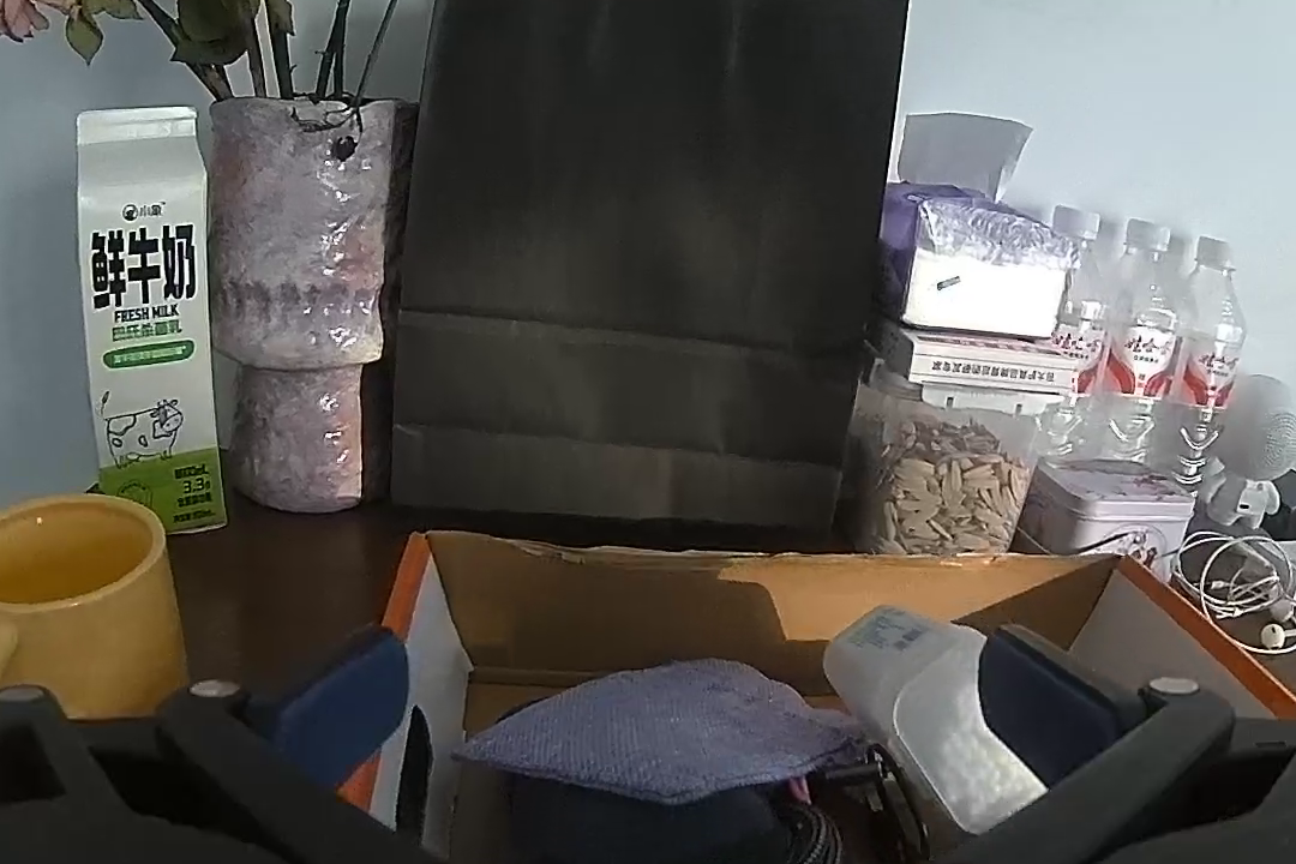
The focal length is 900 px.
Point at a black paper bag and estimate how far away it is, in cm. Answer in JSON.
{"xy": [642, 250], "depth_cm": 46.9}
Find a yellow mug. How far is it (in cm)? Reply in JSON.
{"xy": [60, 616], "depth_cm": 24.0}
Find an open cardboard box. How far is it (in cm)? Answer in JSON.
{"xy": [774, 586], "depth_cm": 37.3}
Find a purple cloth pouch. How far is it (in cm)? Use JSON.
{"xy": [660, 730], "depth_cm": 27.3}
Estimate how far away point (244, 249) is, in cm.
43.2
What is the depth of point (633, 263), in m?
0.471
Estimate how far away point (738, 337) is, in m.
0.482
